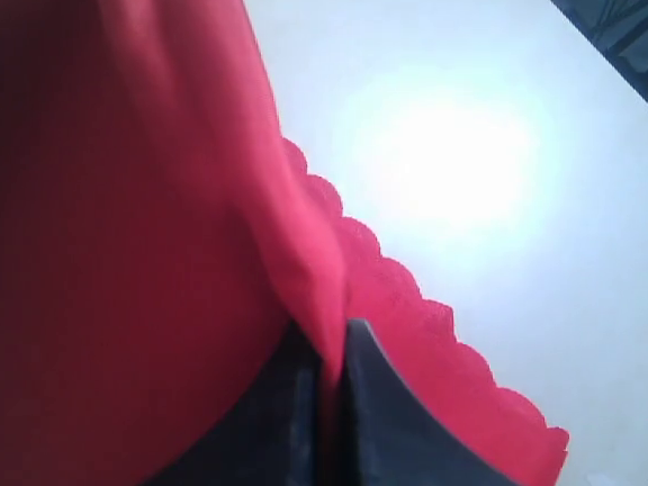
What depth would a depth sensor at the camera report for the spot at (617, 441)? -> ~38.9 centimetres
What depth would a depth sensor at the camera report for the spot at (195, 485)? -> ~6.2 centimetres
What depth would a depth sensor at the camera report for the spot at (547, 365)? -> ~39.1 centimetres
What depth would a depth sensor at the camera report for the spot at (498, 160)? -> ~45.6 centimetres
What depth would a depth sensor at the camera report for the spot at (584, 88)? -> ~54.8 centimetres
